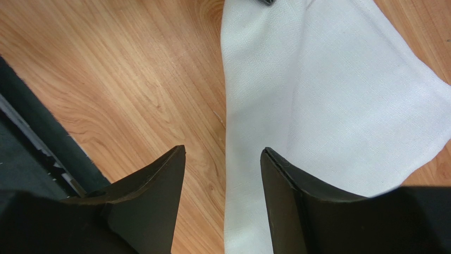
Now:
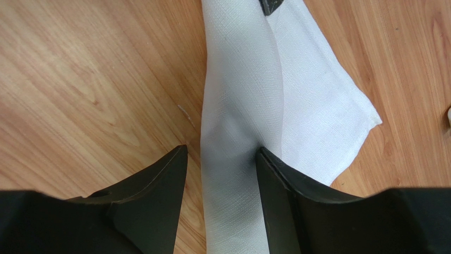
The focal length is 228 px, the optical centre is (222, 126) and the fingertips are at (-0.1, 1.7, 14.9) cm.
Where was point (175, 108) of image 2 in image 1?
[211, 113]
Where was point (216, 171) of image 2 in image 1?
[237, 170]
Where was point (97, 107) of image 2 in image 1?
[159, 110]
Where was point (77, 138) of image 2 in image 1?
[146, 129]
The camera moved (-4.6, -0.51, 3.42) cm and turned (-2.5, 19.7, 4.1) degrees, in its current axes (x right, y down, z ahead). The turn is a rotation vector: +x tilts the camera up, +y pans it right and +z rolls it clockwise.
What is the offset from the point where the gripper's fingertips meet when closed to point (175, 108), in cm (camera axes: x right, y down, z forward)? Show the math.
Same point in image 1: (211, 113)
Lens distortion: small
With the camera's turn undone = (211, 113) rotated by (2.5, -19.7, -4.1) degrees = (126, 105)
Shift in x = 126 - 175 = -49 px
Pixels from centre = 126 - 222 = -96 px
Depth = (focal length * move right - pixels from centre * move ahead) / shift = (228 * (-4.6) - (-96) * 3.42) / (-49) = (-1048.8 - (-328.32)) / (-49) = -720.48 / (-49) = 14.7 cm
Right of the camera = (x - centre x) * depth / focal length = (175 - 222) * 14.7 / 228 = -3.0 cm
Down from the camera = (y - centre y) * depth / focal length = (108 - 126) * 14.7 / 228 = -1.2 cm
Offset = (right, down, depth) - fingertips = (-3.0, -1.2, 14.7) - (-0.1, 1.7, 14.9) = (-2.9, -2.9, -0.2) cm
Between the fingers? no
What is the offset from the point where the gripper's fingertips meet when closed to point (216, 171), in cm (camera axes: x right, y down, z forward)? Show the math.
Same point in image 1: (237, 170)
Lens distortion: small
With the camera's turn undone = (237, 170) rotated by (2.5, -19.7, -4.1) degrees = (160, 163)
Shift in x = 160 - 216 = -56 px
Pixels from centre = 160 - 222 = -62 px
Depth = (focal length * move right - pixels from centre * move ahead) / shift = (228 * (-4.6) - (-62) * 3.42) / (-56) = (-1048.8 - (-212.04)) / (-56) = -836.76 / (-56) = 14.9 cm
Right of the camera = (x - centre x) * depth / focal length = (216 - 222) * 14.9 / 228 = -0.4 cm
Down from the camera = (y - centre y) * depth / focal length = (171 - 126) * 14.9 / 228 = 2.9 cm
Offset = (right, down, depth) - fingertips = (-0.4, 2.9, 14.9) - (-0.1, 1.7, 14.9) = (-0.3, 1.2, 0.0) cm
Between the fingers? yes
